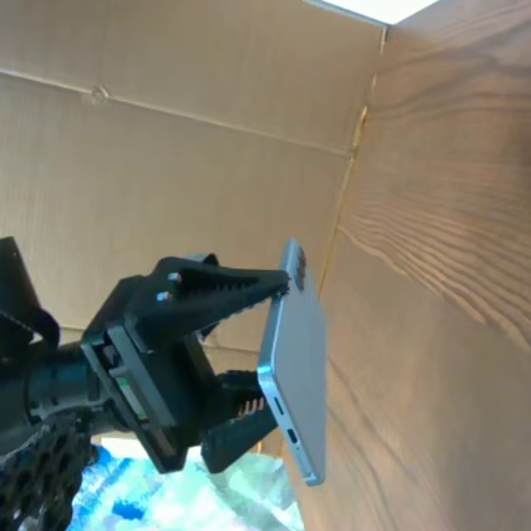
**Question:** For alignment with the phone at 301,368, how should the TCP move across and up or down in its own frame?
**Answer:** right 0.001 m / down 0.074 m

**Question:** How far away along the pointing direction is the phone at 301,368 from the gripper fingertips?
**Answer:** approx. 0.122 m

